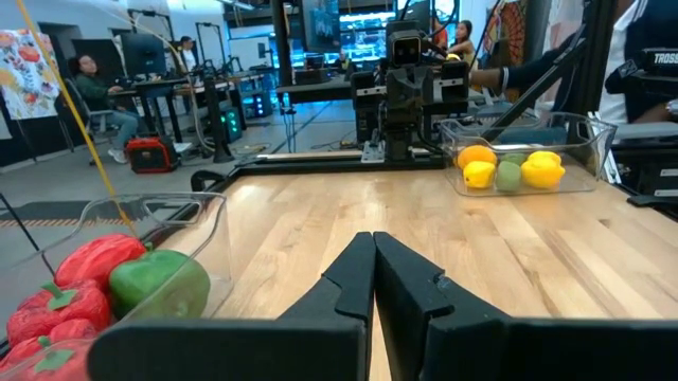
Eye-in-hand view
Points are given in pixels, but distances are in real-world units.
spatial distance pixel (292, 51) to pixel (288, 43) = 0.2 feet
pixel (251, 125)-pixel (292, 51) closer to camera = pixel (292, 51)
greater camera distance (pixel (156, 211), pixel (57, 131)) = pixel (57, 131)
greater camera distance (pixel (34, 296), pixel (288, 43)) = pixel (288, 43)
pixel (79, 295) camera distance = 0.9 feet
Euclidean pixel (57, 131)–pixel (79, 295) = 21.0 feet
pixel (251, 125)–pixel (156, 211) distance = 16.5 feet
